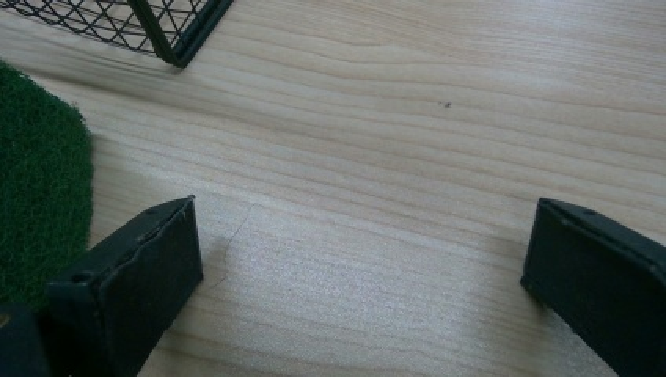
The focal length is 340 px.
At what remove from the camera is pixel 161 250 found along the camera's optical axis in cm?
7.0

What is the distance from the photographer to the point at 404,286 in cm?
9.5

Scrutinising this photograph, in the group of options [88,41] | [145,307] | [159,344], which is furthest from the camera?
[88,41]

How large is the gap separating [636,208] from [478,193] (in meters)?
0.049

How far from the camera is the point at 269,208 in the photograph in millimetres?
106

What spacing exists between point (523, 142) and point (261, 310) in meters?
0.101

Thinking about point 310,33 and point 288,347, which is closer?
point 288,347

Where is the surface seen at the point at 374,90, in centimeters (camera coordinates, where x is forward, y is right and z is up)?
(12.7, 1.6, 3.7)

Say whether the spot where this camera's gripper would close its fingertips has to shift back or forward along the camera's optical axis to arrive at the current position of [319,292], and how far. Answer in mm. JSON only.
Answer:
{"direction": "back", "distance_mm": 18}

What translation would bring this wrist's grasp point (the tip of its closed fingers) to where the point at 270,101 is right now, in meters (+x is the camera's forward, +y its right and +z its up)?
(0.012, -0.031, 0.040)

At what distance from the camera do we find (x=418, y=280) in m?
0.096

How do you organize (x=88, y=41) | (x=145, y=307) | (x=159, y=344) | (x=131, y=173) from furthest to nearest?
(x=88, y=41), (x=131, y=173), (x=159, y=344), (x=145, y=307)

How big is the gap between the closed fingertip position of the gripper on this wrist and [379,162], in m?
0.018

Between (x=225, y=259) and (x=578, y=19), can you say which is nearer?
(x=225, y=259)

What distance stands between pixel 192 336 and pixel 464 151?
10.0 centimetres

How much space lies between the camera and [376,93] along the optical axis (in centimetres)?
12.6

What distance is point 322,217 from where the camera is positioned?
0.104m

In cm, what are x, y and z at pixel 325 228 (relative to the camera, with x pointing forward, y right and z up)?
(10.3, -0.2, -1.2)

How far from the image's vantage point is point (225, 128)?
0.391 feet

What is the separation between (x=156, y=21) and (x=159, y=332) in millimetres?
97

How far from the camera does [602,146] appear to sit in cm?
11.5

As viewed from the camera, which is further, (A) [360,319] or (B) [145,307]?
(A) [360,319]

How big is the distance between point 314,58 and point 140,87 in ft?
0.220

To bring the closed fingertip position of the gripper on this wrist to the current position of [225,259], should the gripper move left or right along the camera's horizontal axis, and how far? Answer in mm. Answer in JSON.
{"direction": "left", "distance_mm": 40}

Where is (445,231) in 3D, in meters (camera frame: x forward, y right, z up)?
(0.102, 0.034, -0.013)

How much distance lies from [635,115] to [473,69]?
0.058 metres

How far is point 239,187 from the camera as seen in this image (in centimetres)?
10.9
